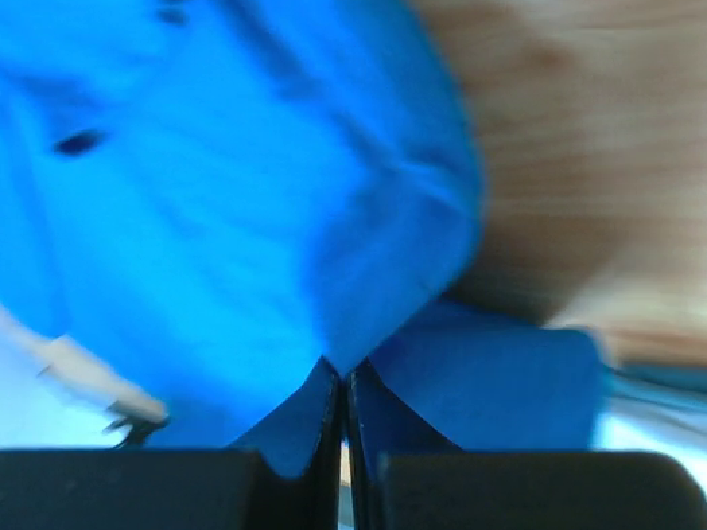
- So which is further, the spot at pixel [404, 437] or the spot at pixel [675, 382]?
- It would be the spot at pixel [675, 382].
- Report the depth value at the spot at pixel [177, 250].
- Looks like 32.1 centimetres.
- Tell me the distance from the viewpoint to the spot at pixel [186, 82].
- Around 21.0 centimetres.
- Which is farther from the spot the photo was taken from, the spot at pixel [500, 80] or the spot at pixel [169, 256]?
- It would be the spot at pixel [169, 256].
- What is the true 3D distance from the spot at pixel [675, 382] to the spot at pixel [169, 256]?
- My estimate is 27.9 centimetres.
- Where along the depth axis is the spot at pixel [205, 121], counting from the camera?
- Looks like 22.4 centimetres.
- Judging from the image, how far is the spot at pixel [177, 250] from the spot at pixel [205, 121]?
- I'd say 11.9 centimetres.
